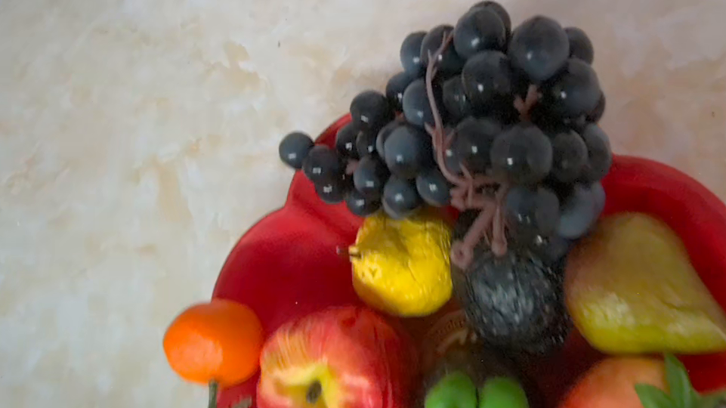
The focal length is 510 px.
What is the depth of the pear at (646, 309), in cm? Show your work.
True size ≈ 4.3 cm
Opposite edges: (595, 347), (697, 273)
Apparent size = √((697 − 595)² + (347 − 273)²) = 126 px
Distance = focal length × true size ÷ apparent size = 510 × 4.3 ÷ 126 = 17.4 cm
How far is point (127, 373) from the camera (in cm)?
33.6
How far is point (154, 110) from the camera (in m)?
0.391
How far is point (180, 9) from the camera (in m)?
0.409
